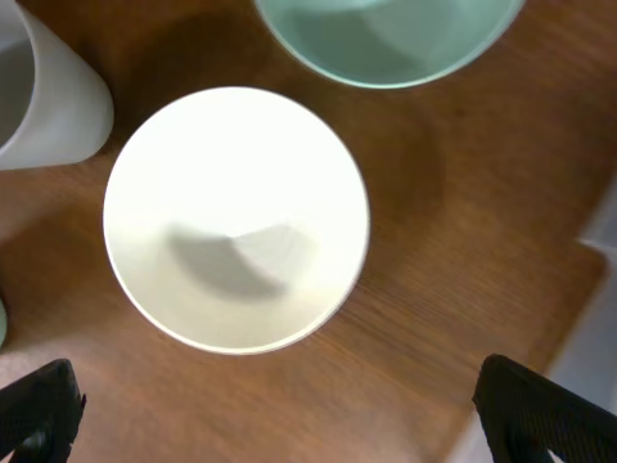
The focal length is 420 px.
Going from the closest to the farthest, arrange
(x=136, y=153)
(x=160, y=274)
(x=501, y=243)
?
(x=136, y=153) → (x=160, y=274) → (x=501, y=243)

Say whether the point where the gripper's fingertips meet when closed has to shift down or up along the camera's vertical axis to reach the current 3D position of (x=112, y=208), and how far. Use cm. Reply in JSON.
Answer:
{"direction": "up", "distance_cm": 4.4}

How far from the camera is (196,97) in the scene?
18.0cm

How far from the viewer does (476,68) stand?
0.742ft

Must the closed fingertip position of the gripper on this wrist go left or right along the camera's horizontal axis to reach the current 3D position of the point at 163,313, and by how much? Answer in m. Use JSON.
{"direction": "left", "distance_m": 0.063}

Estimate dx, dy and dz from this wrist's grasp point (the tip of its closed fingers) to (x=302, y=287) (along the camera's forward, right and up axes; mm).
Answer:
(121, 3, 5)

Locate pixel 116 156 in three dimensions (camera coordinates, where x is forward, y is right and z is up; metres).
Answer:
(0.234, -0.111, 0.043)

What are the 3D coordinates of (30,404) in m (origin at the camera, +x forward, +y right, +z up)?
(0.074, -0.052, -0.032)

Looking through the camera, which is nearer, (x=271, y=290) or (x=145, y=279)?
(x=145, y=279)

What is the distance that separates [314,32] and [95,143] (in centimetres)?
13.2

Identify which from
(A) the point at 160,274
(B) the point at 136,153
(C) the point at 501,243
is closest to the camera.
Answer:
(B) the point at 136,153

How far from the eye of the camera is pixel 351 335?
0.238 metres

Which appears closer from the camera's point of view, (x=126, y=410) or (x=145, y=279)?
(x=145, y=279)

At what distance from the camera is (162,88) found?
0.230 metres

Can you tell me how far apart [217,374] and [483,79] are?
0.221 m

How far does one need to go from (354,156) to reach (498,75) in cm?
8.6

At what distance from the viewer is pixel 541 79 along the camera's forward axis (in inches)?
8.89

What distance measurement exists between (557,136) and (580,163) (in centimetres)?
1.9

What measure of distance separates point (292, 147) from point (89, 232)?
13.2cm

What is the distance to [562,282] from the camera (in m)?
0.233

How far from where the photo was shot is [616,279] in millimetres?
230

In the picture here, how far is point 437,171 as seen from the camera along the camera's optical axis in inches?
9.07

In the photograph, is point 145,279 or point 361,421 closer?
point 145,279

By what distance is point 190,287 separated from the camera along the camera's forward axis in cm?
22.3

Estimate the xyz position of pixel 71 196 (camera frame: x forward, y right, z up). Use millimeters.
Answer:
(236, -139, 21)

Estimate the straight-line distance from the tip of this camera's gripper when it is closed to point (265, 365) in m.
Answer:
0.153

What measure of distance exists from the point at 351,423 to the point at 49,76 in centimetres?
23.0
